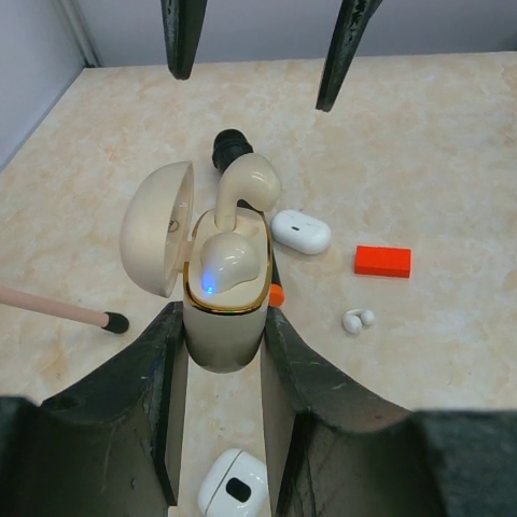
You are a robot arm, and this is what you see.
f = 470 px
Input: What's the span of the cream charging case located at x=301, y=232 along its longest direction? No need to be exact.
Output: 6 cm, roughly.
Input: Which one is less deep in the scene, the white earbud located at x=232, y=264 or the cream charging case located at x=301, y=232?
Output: Should be the white earbud.
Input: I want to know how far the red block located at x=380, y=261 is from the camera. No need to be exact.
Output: Somewhere near 44 cm.
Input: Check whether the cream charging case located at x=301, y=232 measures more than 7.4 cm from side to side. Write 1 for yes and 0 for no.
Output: 0
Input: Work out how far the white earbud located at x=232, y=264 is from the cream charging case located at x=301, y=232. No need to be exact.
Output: It comes to 36 cm.
